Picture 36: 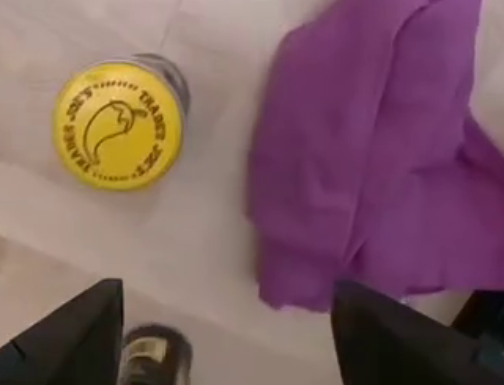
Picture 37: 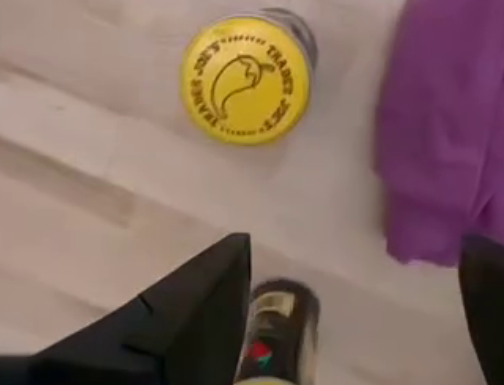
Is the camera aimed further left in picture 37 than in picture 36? yes
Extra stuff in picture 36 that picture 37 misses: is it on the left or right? right
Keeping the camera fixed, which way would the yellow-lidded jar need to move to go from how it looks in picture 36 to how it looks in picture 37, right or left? right
